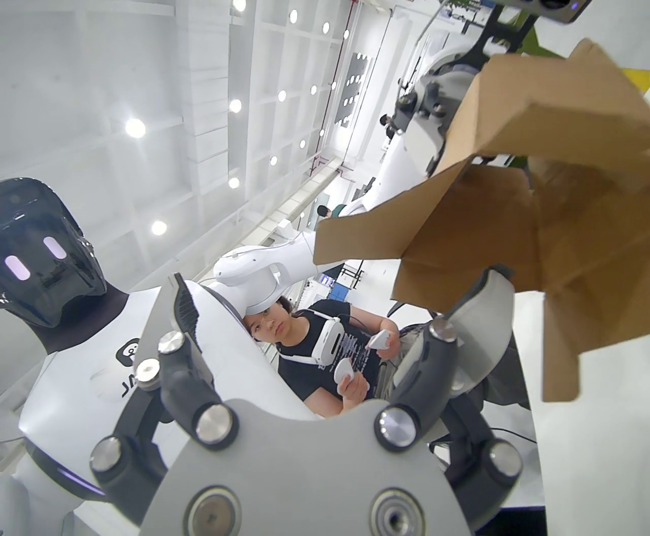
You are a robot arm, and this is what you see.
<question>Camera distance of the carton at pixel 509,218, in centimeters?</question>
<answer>The estimated depth of the carton at pixel 509,218 from the camera is 16.0 centimeters.</answer>
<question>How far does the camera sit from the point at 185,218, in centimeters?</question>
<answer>From the viewpoint of this photo, the point at 185,218 is 426.3 centimeters away.</answer>
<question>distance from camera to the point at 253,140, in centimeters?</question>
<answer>Along the camera's viewing axis, the point at 253,140 is 456.1 centimeters out.</answer>
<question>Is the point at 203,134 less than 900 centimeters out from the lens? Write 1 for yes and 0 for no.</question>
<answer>1</answer>
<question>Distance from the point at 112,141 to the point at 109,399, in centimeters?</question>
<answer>Straight-line distance, the point at 109,399 to the point at 112,141: 403.8 centimeters.</answer>
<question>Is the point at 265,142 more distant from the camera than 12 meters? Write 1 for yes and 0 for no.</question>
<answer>0</answer>
